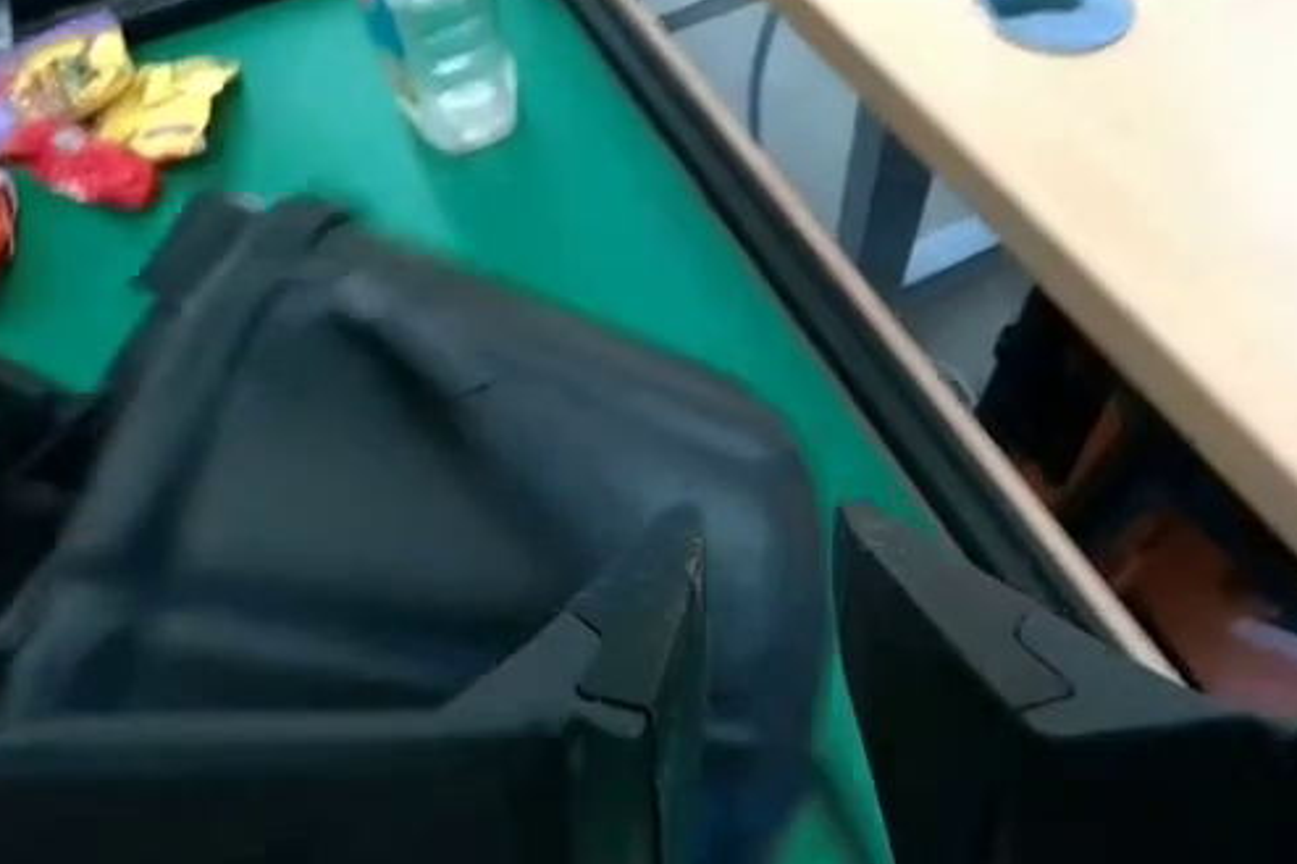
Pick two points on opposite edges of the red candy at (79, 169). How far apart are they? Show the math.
Physical size ≈ 3.0 cm
Opposite edges: (68, 194), (95, 137)
Size in the image = √((95 - 68)² + (194 - 137)²) = 63 px
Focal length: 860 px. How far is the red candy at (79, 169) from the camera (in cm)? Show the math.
Distance = focal length · physical size / size in the image = 860 · 3.0 / 63 = 41.0 cm
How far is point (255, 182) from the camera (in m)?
0.413
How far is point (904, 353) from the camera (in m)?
0.335
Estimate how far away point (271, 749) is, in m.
0.035
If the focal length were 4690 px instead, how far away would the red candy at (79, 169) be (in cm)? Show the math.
Distance = focal length · physical size / size in the image = 4690 · 3.0 / 63 = 223.3 cm
